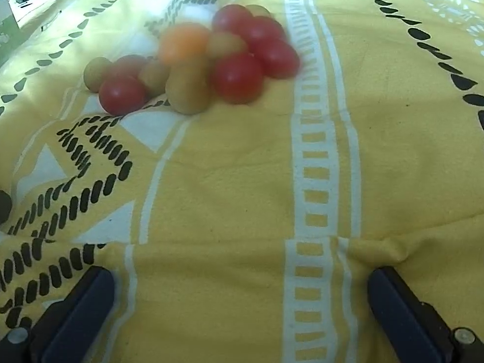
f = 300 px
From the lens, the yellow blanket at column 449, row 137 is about 10.3 cm away.
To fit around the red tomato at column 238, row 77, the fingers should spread 2.7 cm.
